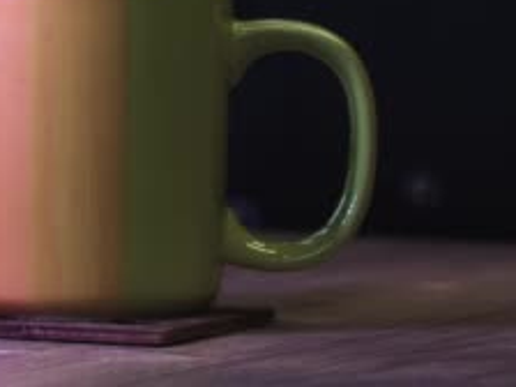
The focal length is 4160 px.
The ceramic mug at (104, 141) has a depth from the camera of 44 inches.
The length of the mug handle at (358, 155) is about 3 inches.
